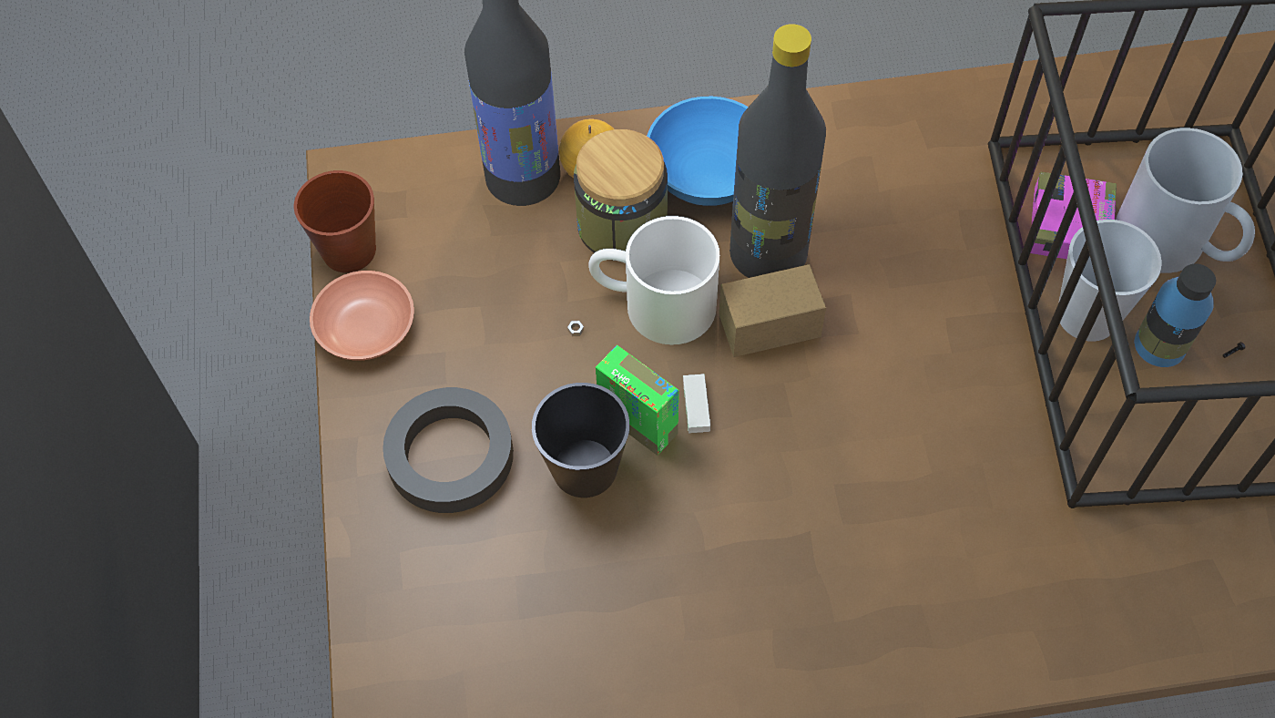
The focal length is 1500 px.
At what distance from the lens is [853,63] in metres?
2.366

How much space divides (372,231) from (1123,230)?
0.694 meters

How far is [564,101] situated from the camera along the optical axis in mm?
2334

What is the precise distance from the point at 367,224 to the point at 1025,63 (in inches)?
27.86

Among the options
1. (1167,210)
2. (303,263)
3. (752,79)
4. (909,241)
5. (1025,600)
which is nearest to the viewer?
(1025,600)

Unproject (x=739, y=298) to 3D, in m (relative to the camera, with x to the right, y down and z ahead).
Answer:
(0.093, -0.055, 1.366)

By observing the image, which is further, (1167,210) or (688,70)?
(688,70)

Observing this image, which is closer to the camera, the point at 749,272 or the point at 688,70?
the point at 749,272

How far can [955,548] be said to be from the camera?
1298 millimetres

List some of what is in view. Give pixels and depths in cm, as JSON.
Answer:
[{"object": "cup", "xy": [581, 436], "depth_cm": 134.6}, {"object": "mug", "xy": [1189, 178], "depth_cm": 143.5}]

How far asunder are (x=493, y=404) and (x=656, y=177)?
0.256 m

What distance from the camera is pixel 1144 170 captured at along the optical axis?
136.8cm

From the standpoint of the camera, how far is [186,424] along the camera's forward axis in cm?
198.4

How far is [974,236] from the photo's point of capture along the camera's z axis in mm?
1462

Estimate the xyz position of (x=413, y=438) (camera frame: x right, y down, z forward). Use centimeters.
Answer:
(-20.3, 7.2, 135.7)

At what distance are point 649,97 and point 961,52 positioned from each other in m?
0.502

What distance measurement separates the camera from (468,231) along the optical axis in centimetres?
147.2

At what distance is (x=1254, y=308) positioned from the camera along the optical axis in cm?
141.6
